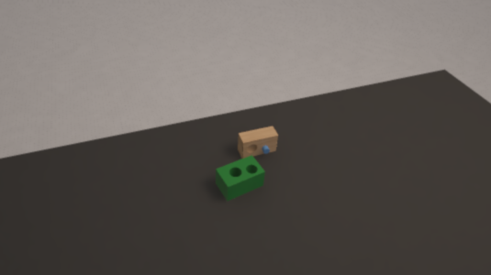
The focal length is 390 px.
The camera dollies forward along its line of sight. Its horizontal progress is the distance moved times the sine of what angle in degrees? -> 46
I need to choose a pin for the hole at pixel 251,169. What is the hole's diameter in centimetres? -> 2.1
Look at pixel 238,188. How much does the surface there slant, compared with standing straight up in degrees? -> 1
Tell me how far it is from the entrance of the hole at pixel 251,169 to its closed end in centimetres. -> 1.8
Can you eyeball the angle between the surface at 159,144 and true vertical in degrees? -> 90
